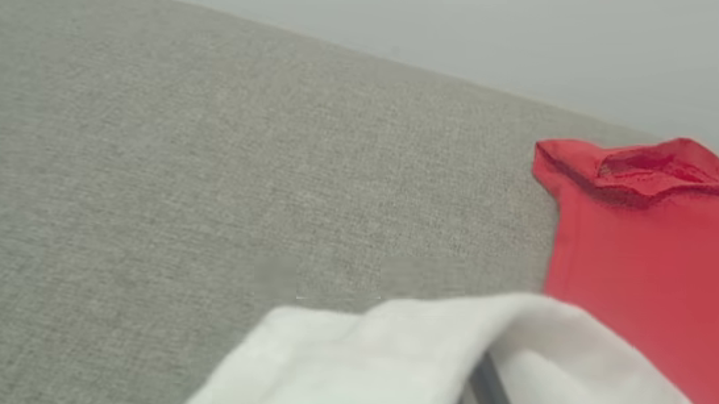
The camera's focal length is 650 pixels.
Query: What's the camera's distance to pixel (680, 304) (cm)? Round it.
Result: About 23 cm.
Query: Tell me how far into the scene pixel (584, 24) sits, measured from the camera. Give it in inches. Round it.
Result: About 22 in.
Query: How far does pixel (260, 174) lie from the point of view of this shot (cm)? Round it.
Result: About 27 cm.
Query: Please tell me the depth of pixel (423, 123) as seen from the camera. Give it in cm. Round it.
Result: About 34 cm.
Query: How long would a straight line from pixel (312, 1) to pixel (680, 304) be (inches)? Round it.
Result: About 18 in.
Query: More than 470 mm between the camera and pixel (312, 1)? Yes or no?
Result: Yes.
